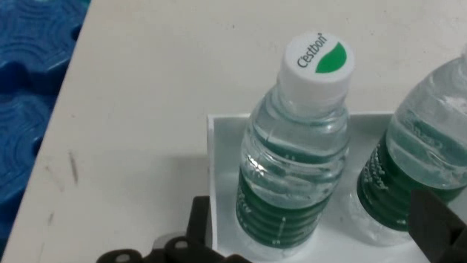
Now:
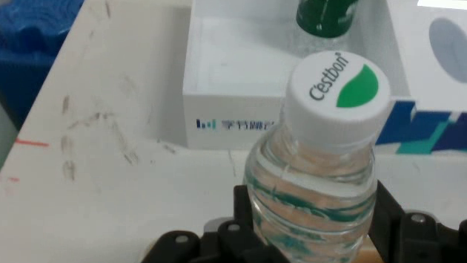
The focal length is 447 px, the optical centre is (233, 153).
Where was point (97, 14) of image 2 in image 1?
[59, 179]
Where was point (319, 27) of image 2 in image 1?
[402, 222]
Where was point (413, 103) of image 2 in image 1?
out of view
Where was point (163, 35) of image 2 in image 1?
[159, 211]
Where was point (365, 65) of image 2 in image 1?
moved
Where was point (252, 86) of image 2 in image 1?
out of view
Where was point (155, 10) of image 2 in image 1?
[143, 164]
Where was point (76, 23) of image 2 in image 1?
[28, 199]
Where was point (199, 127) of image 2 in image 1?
out of view
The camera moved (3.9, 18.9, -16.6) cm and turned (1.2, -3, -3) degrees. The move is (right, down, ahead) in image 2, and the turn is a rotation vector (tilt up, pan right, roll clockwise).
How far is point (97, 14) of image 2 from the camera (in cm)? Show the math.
Match in image 1: (59, 179)
Lens distortion: small
Without the rotation = (59, 179) rotated by (-1.2, 3, 3) degrees = (84, 179)
Parallax in y = 179 − 14 = 165 px
Pixels from centre = 179 − 153 = 26 px
Depth = (focal length × move down − pixels from centre × move ahead) / parallax = (447 × 18.9 − 26 × (-16.6)) / 165 = (8448.3 − (-431.6)) / 165 = 8879.9 / 165 = 53.8 cm
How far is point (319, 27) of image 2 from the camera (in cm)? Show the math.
Match in image 1: (402, 222)
Lens distortion: small
Without the rotation = (402, 222) rotated by (-1.2, 3, 3) degrees = (426, 243)
Parallax in y = 243 − 27 = 216 px
Pixels from centre = 243 − 153 = 90 px
Depth = (focal length × move down − pixels from centre × move ahead) / parallax = (447 × 18.9 − 90 × (-16.6)) / 216 = (8448.3 − (-1494)) / 216 = 9942.3 / 216 = 46.0 cm
